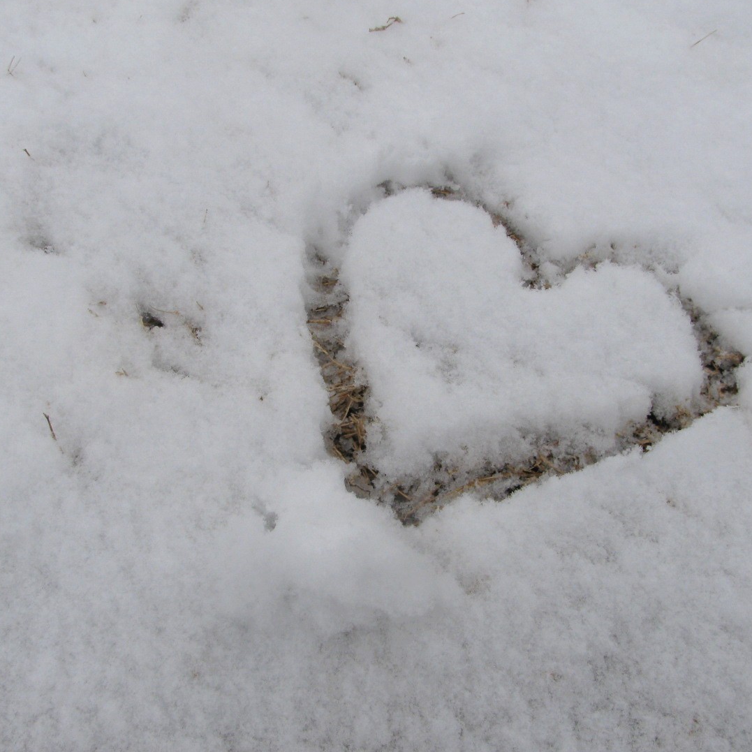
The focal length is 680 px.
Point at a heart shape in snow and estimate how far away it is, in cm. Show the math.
Location: (493, 355)
Endpoints: (312, 332), (731, 382)
Apparent size = √((731 - 312)² + (382 - 332)²) = 422 px
Real size ≈ 30.0 cm
Distance = focal length × real size / apparent size = 680 × 30.0 / 422 = 48.3 cm
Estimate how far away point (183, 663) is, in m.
0.382
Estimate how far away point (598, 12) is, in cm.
64.8
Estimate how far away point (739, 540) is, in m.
0.425
